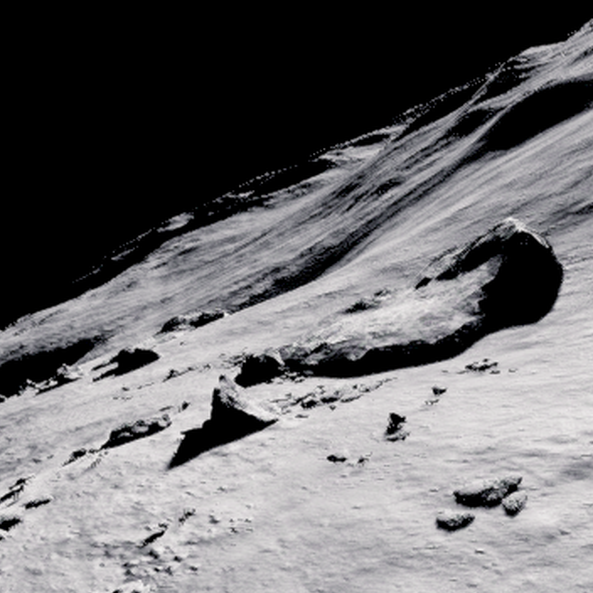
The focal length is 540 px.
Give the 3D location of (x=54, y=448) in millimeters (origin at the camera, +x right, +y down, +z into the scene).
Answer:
(-16472, 10779, 41280)

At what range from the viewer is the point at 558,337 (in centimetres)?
2870

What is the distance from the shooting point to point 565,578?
37.4ft

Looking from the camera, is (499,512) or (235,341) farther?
(235,341)

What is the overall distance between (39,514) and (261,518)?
35.7 feet

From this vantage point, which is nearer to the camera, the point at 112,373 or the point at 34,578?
the point at 34,578

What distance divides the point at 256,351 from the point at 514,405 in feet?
119

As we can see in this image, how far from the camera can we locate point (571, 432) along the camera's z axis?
1747cm

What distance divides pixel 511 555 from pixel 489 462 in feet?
15.8

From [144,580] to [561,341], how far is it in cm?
2273

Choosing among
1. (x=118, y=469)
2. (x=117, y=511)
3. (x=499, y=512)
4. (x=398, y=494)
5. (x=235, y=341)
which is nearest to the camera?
(x=499, y=512)

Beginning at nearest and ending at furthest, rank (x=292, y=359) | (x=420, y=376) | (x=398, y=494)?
(x=398, y=494), (x=420, y=376), (x=292, y=359)

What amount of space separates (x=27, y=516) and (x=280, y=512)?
39.5ft

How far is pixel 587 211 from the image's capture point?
5441cm

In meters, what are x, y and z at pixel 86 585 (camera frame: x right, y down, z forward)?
(-6.33, 9.05, 18.15)

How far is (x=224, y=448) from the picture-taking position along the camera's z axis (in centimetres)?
2604

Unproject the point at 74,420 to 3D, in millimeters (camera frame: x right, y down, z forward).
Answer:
(-18173, 10568, 49496)

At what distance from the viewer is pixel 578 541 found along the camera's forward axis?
12.3 meters

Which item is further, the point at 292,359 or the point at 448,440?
the point at 292,359

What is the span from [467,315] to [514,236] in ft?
37.2

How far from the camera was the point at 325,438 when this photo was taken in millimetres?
24242

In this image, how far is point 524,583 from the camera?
11.7 meters

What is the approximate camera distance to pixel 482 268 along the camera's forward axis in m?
44.1
